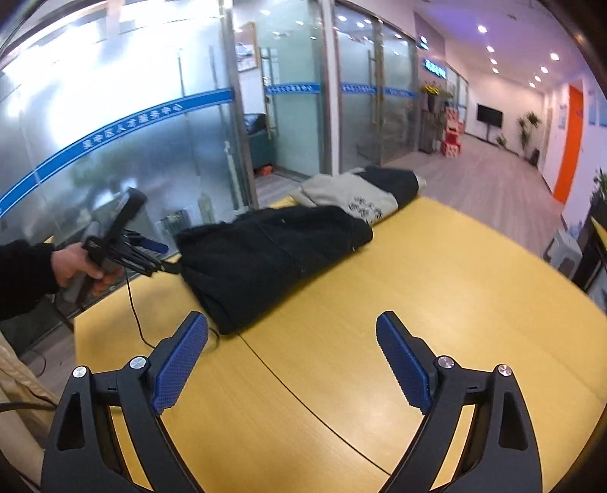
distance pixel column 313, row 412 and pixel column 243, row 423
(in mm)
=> About 109 mm
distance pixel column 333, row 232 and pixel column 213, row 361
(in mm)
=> About 380 mm
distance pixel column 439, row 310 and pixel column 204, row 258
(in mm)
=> About 507 mm
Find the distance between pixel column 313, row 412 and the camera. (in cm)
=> About 29.3 cm
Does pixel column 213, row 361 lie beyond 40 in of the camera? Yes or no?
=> No
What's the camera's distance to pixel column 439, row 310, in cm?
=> About 41.1 cm
